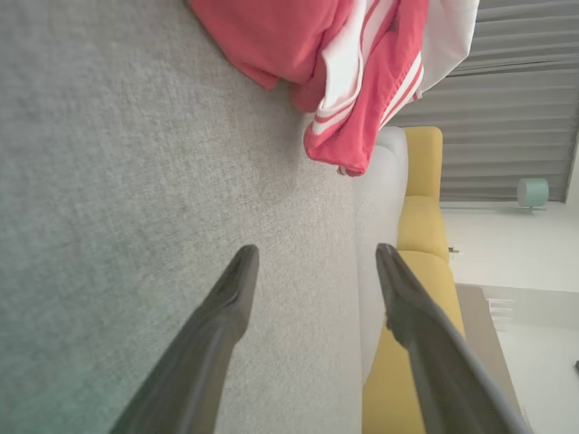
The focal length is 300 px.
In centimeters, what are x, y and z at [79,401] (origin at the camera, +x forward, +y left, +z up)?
(8.6, 6.1, -5.4)

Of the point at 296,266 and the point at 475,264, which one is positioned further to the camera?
the point at 475,264

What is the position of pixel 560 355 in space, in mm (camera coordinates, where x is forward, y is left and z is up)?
(1492, -1561, -800)

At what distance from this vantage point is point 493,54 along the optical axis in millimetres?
2863

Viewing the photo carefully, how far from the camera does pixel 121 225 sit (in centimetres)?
9.5

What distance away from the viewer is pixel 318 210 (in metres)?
0.23

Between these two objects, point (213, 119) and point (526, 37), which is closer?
point (213, 119)

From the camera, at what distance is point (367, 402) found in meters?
0.82

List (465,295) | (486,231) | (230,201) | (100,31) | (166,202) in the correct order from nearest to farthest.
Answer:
(100,31) → (166,202) → (230,201) → (465,295) → (486,231)

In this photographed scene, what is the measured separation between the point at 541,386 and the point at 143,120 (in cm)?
204.0

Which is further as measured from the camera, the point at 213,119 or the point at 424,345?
the point at 213,119

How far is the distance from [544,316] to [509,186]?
78.92 inches

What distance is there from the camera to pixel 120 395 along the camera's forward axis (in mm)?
96

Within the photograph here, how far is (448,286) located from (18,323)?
1.57 m

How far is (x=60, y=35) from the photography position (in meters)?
0.08

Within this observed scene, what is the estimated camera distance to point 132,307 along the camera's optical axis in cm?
9.9

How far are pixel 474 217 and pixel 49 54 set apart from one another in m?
3.45

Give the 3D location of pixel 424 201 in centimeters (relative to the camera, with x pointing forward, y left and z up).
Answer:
(252.9, -119.2, 13.5)

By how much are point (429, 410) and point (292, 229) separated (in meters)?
0.14

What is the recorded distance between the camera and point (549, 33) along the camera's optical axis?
2.63 meters

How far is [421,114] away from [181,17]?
3704mm

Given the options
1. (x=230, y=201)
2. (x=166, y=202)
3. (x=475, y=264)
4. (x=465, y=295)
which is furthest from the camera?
(x=475, y=264)

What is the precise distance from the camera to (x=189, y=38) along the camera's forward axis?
115 mm
